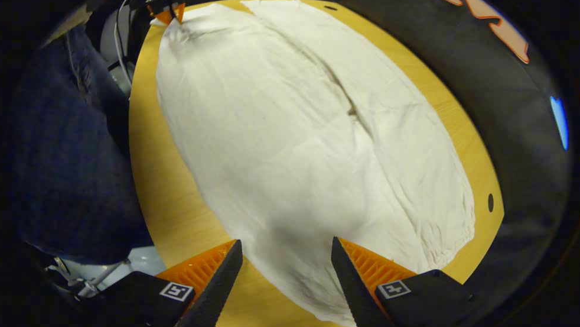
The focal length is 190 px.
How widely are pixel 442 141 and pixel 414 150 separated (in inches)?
3.13

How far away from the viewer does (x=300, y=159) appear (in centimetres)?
24.3

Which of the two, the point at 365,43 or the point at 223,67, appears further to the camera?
the point at 365,43

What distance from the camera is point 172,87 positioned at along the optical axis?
0.273 metres

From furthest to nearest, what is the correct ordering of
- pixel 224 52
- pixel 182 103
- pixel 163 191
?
pixel 224 52 → pixel 182 103 → pixel 163 191

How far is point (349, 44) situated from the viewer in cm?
32.9

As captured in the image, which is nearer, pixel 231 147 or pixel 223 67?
pixel 231 147

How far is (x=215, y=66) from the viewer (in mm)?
289

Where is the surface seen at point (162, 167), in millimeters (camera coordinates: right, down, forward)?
(-185, 7, 231)

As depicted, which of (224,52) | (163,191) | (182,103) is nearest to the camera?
(163,191)

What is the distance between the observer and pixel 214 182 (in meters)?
0.229

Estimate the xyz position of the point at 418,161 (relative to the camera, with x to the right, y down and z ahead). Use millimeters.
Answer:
(203, -3, 251)

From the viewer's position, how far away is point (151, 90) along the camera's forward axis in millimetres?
271

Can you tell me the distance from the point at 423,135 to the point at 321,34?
1.069 feet

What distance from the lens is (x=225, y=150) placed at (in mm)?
242

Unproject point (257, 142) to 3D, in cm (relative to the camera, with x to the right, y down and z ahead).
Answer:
(-4.3, -3.2, 24.7)

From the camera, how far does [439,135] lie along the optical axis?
0.265m

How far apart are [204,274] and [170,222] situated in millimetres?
163

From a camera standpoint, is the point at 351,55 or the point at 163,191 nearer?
the point at 163,191

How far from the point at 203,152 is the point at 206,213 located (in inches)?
3.64

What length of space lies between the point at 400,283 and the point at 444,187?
27.2 cm

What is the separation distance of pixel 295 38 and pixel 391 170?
0.346 meters

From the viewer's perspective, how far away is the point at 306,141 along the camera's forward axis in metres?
0.249
